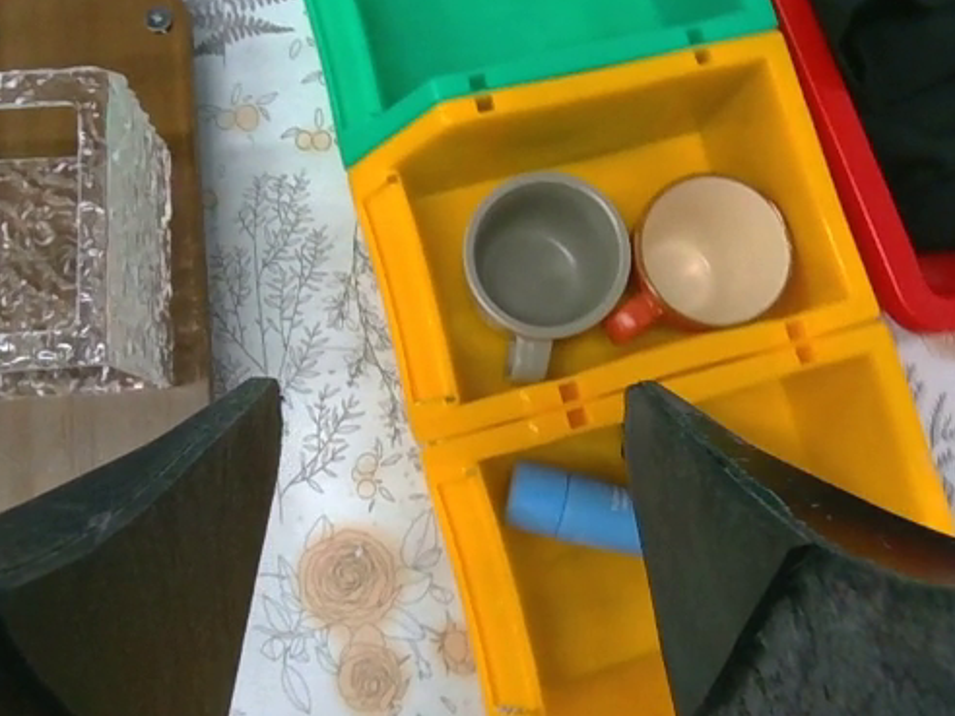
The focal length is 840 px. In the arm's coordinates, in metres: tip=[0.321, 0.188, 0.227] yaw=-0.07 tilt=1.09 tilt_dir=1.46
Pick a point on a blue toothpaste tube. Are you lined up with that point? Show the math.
Blue toothpaste tube: at (571, 505)
Where the gripper would land if lowered straight down: (422, 445)
Offset right in the image ≈ 0.060 m
Offset up in the image ≈ -0.024 m
Image right, in the arm's axes = (cos(yaw), sin(yaw)) = (cos(-0.07), sin(-0.07)) = (0.998, -0.070)
Image up, in the arm's axes = (-sin(yaw), cos(yaw)) = (0.070, 0.998)
Move = offset right · image right + offset up · image up = 0.060 · (0.998, -0.070) + (-0.024) · (0.070, 0.998) = (0.058, -0.028) m
New position = tip + move = (0.321, 0.188) + (0.058, -0.028) = (0.379, 0.160) m
Length of the move = √(0.058² + (-0.028)²) = 0.064 m
Lined up (within 0.02 m)? 0.064 ≥ 0.02, so no
